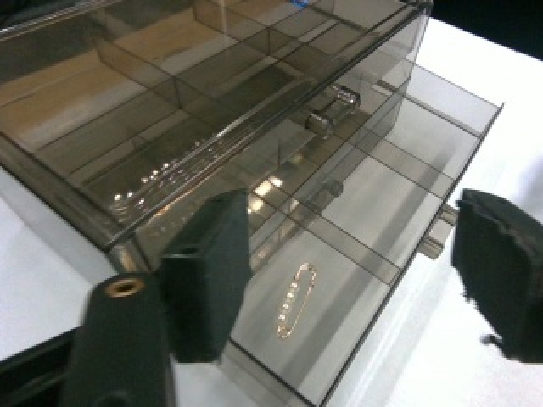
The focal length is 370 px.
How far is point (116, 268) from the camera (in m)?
0.111
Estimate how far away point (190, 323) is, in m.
0.072
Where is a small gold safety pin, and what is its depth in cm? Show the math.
Position in the image: (296, 301)
Endpoints: (278, 336), (311, 265)
Size in pixels = √((311 - 278)² + (336 - 265)²) = 78 px
True size ≈ 4.6 cm
Distance from the camera = focal length · true size / size in pixels = 370 · 4.6 / 78 = 21.8 cm
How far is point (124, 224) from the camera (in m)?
0.108
